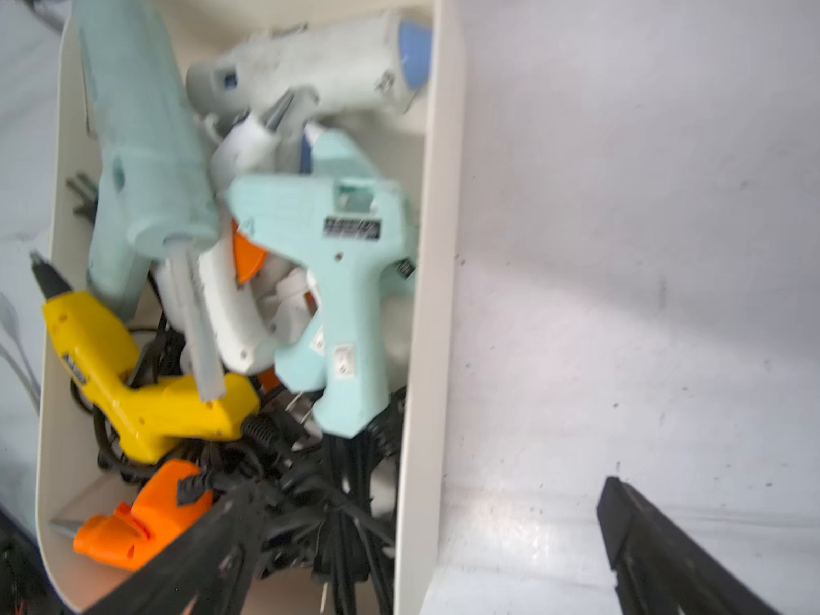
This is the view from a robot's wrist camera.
Q1. Operator question: is the cream-white rectangular plastic storage box at (78, 483) to the gripper's left in this view? Return a boolean.
A1. true

Q2. Relative to the hand, does the yellow gun at (158, 414) fall on the left or right?
A2. left

Q3. Robot self-check: advance 1.8 inches in gripper direction; still short of the cream-white rectangular plastic storage box at (78, 483)? Return a boolean.
A3. true

